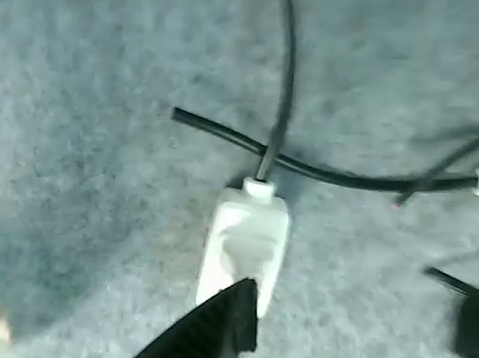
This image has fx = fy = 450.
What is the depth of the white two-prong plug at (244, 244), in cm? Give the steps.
True size ~ 3.0 cm
Opposite edges: (207, 237), (284, 253)
Apparent size = sqrt((284 - 207)**2 + (253 - 237)**2) = 79 px
Distance = focal length * true size / apparent size = 450 * 3.0 / 79 = 17.1 cm
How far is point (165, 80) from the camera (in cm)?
16.4
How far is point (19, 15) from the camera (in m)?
0.151
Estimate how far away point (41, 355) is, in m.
0.204
